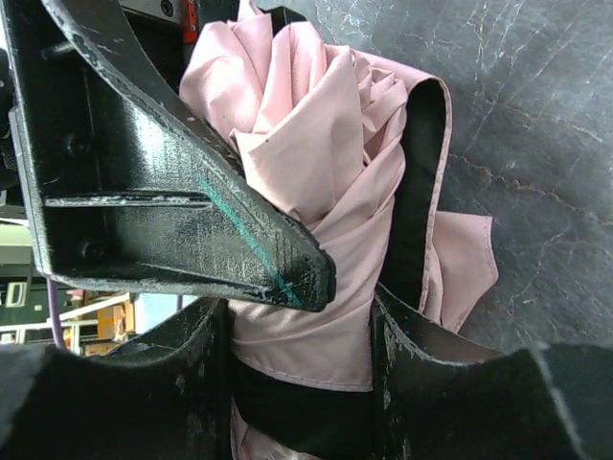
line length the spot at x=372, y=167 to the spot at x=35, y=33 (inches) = 3.8
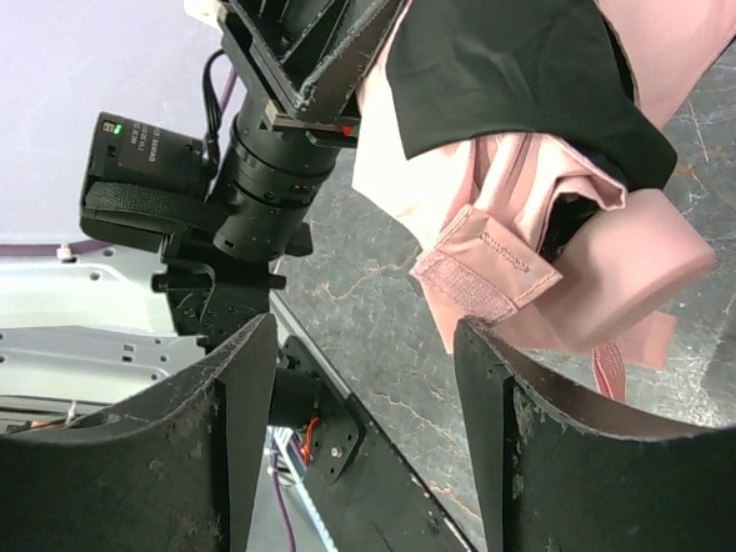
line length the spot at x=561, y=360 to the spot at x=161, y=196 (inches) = 10.9
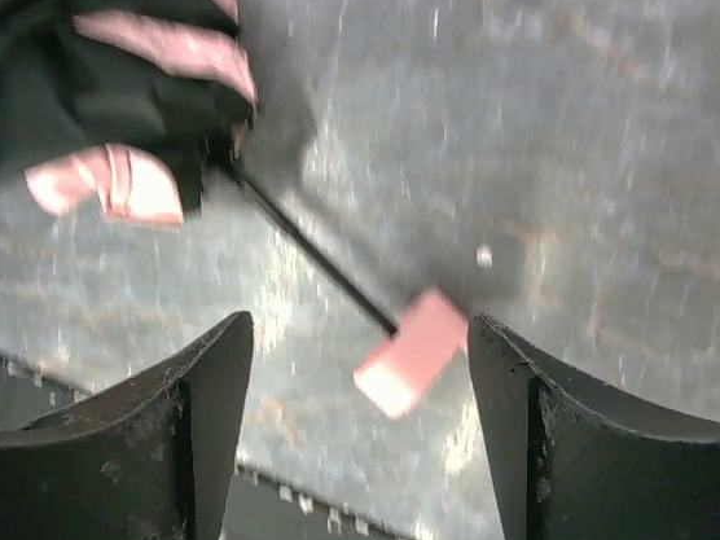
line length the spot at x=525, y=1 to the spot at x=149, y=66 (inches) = 6.0
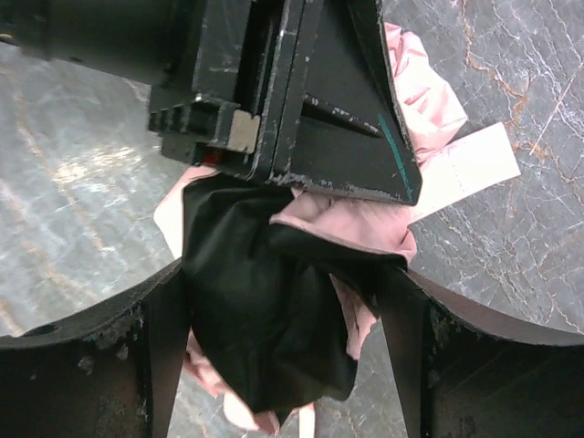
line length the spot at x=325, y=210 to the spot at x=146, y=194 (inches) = 4.2
